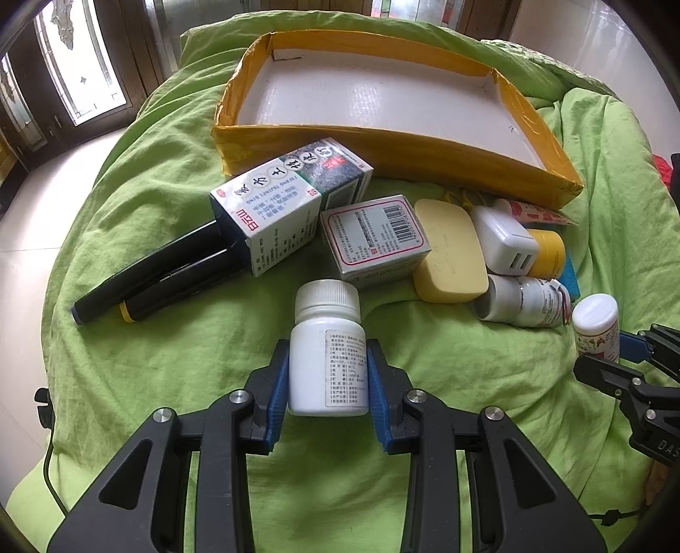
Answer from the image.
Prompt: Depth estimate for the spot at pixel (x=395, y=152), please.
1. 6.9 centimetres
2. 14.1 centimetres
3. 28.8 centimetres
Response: 2. 14.1 centimetres

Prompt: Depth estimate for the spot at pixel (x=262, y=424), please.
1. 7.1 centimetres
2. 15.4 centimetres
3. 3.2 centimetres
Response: 1. 7.1 centimetres

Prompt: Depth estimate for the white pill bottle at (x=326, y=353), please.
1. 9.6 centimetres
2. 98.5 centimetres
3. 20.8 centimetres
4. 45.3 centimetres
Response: 1. 9.6 centimetres

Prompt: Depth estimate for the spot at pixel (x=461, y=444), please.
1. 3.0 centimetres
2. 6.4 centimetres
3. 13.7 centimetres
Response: 2. 6.4 centimetres

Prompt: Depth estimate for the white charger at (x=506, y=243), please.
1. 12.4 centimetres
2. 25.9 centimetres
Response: 1. 12.4 centimetres

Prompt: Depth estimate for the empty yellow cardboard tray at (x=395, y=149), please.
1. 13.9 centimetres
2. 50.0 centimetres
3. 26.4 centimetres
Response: 1. 13.9 centimetres

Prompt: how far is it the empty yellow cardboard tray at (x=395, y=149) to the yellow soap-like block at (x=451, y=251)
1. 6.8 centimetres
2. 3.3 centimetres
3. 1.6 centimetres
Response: 1. 6.8 centimetres

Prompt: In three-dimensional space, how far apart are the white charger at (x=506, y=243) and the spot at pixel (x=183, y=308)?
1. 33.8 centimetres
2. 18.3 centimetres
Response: 2. 18.3 centimetres

